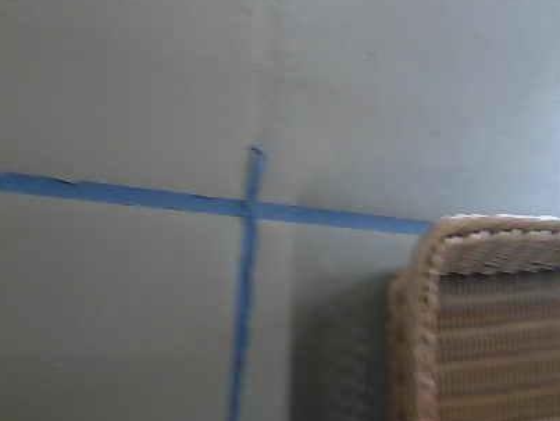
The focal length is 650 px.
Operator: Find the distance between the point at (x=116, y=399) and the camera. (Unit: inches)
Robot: 12.8
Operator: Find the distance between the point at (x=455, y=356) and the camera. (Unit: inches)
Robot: 16.5
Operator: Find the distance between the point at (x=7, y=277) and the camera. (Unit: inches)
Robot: 12.1
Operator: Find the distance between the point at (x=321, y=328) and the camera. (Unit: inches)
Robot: 14.9
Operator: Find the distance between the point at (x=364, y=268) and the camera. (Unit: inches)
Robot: 15.7
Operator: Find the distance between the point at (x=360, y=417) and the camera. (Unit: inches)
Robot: 15.2
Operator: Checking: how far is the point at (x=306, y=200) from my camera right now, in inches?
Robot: 15.1
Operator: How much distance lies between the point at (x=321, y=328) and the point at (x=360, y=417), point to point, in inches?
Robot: 2.3
